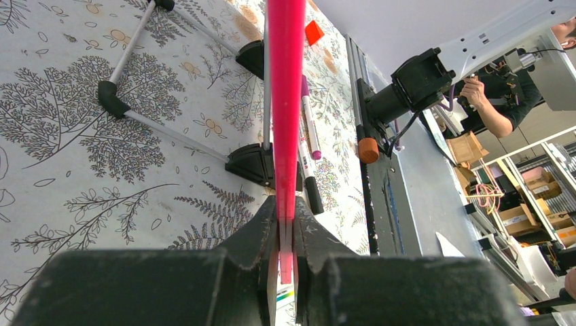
I need to center on the marker at (314, 144). Shift left or right?
Right

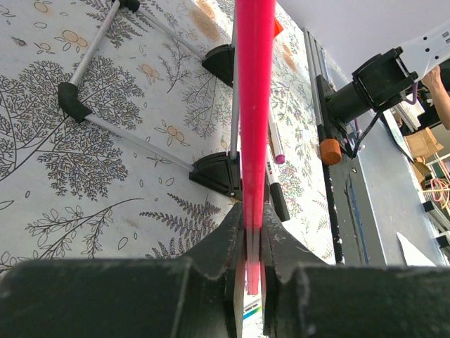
I need to center on the marker at (276, 193). Shift left or right?
Right

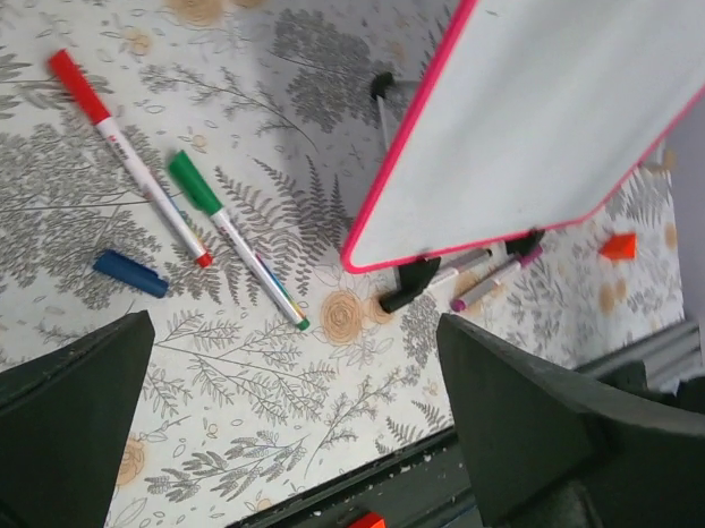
I need to center on the blank whiteboard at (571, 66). Shift left or right?
Right

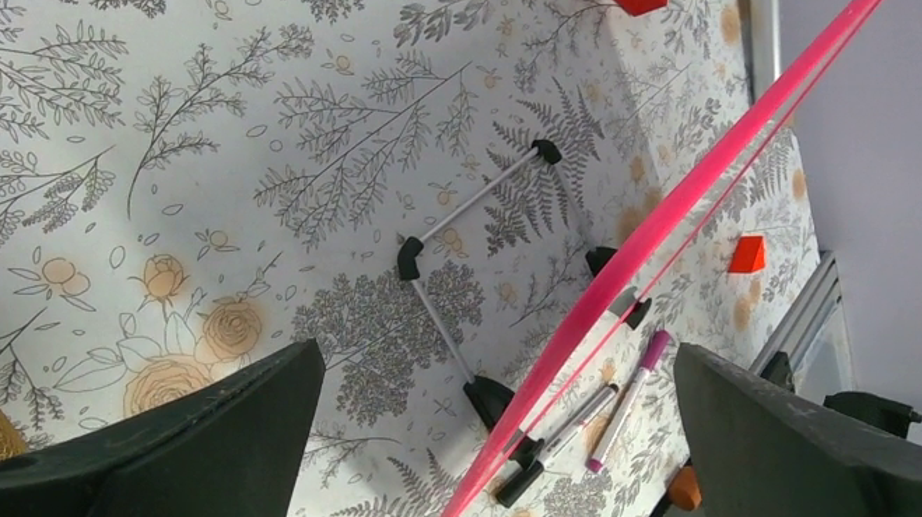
I need to center on the marker at (659, 341). Shift left or right?
Right

